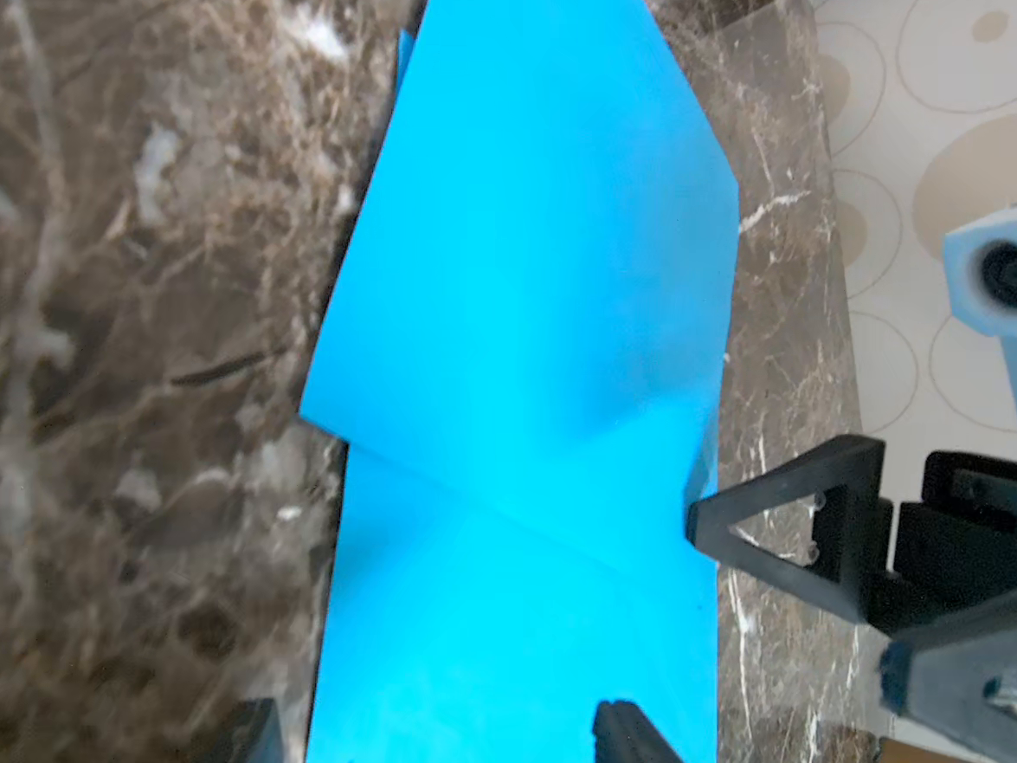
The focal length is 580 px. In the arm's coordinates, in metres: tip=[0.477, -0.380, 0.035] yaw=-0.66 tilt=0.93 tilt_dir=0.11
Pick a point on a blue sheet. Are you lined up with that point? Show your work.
Blue sheet: at (518, 379)
Where the gripper would land if lowered vertically: (348, 690)
Error right in the picture ≈ 0.053 m
Error up in the picture ≈ 0.062 m
Picture right, in the arm's axes = (cos(yaw), sin(yaw)) = (cos(-0.66), sin(-0.66)) = (0.790, -0.613)
Picture up, in the arm's axes = (-sin(yaw), cos(yaw)) = (0.613, 0.790)
Move = error right × picture right + error up × picture up = 0.053 × (0.790, -0.613) + 0.062 × (0.613, 0.790) = (0.080, 0.016) m
Goal = tip + move = (0.477, -0.380) + (0.080, 0.016) = (0.557, -0.364) m
Distance to move = √(0.080² + 0.016²) = 0.082 m
Lined up (within 0.02 m)? 0.082 ≥ 0.02, so no
